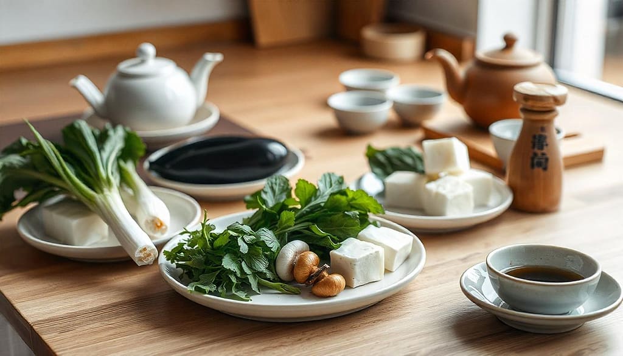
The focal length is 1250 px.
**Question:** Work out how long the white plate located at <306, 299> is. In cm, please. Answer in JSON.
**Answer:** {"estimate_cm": 24}

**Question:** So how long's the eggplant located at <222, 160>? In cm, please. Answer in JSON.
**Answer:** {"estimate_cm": 17}

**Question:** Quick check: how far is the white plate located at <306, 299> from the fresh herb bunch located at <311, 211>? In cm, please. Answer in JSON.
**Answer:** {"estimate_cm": 11}

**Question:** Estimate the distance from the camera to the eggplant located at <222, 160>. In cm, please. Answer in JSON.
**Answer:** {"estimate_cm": 154}

